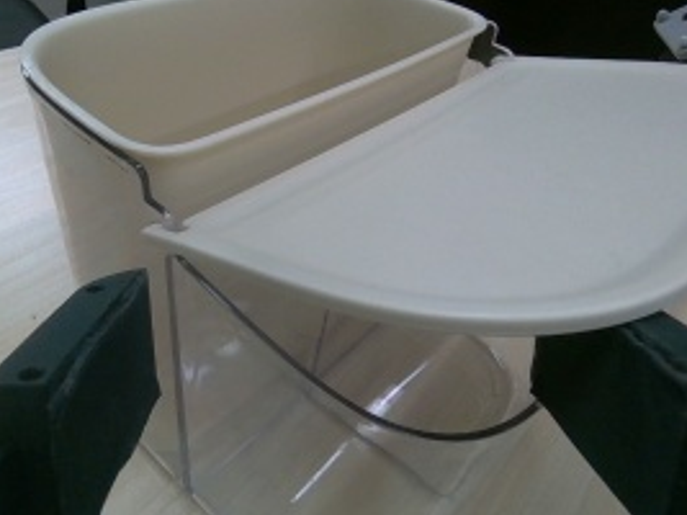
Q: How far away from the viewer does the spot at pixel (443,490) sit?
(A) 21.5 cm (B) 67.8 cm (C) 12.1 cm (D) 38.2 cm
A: (A) 21.5 cm
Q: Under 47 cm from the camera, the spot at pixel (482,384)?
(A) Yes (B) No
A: (A) Yes
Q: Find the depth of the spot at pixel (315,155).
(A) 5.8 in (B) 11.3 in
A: (A) 5.8 in
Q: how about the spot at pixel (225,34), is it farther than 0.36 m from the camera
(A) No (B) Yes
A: (A) No
